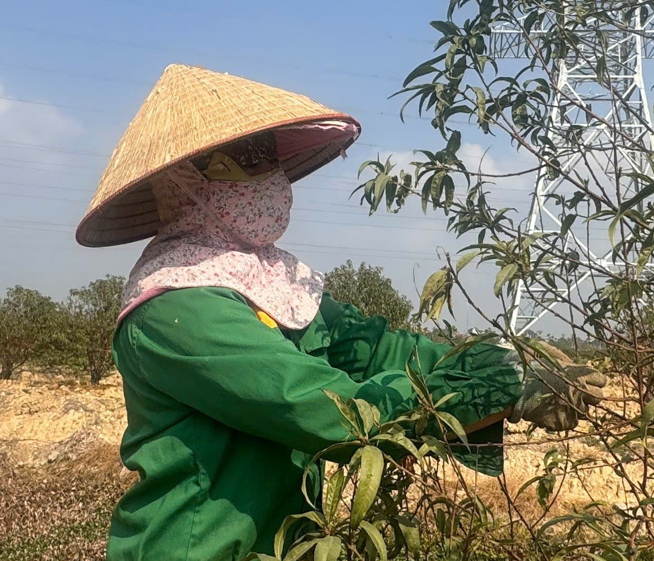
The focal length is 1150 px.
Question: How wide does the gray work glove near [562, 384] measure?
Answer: roughly 0.11 m

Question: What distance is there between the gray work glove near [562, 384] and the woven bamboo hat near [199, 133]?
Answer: roughly 0.60 m

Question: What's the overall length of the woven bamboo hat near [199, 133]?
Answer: roughly 0.41 m

